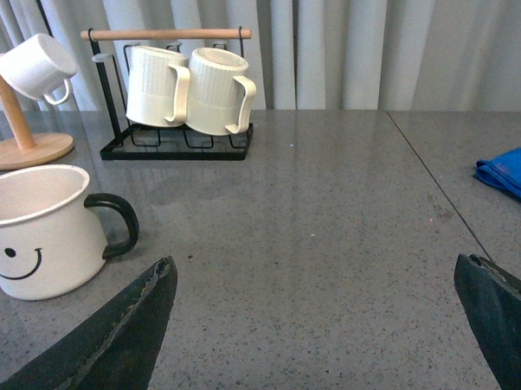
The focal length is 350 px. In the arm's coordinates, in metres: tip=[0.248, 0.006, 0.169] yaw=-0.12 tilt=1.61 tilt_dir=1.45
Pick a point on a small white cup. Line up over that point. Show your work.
Small white cup: at (158, 74)
Going straight down, the gripper lands: below the image
Gap right in the image ≈ -0.167 m
Gap up in the image ≈ 0.394 m
Image right, in the arm's axes = (cos(yaw), sin(yaw)) = (cos(-0.12), sin(-0.12)) = (0.993, -0.120)
Image up, in the arm's axes = (-sin(yaw), cos(yaw)) = (0.120, 0.993)
Move = gap right × image right + gap up × image up = -0.167 × (0.993, -0.120) + 0.394 × (0.120, 0.993) = (-0.119, 0.411) m
Goal = tip + move = (0.248, 0.006) + (-0.119, 0.411) = (0.129, 0.417) m
Distance to move = √((-0.119)² + 0.411²) = 0.428 m
Lined up to begin with (within 0.02 m)? 0.428 ≥ 0.02, so no
